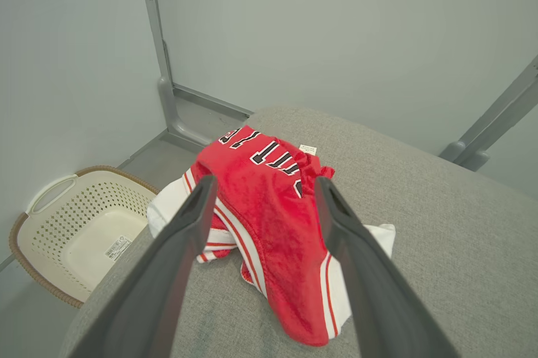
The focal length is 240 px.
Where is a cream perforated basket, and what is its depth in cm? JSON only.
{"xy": [102, 204], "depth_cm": 62.7}
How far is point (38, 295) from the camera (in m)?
0.54
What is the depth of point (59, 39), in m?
0.41
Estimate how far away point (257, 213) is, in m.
0.21
